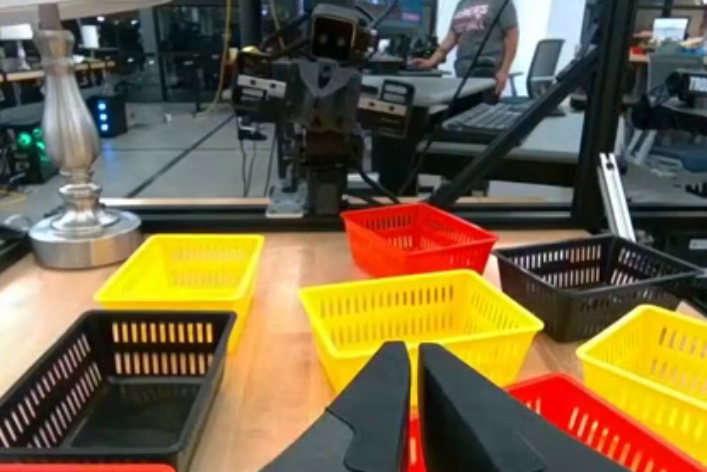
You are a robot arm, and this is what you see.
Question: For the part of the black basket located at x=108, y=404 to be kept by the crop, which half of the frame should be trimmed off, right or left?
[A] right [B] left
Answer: [A] right

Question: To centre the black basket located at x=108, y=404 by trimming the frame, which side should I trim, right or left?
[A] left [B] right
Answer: [B] right

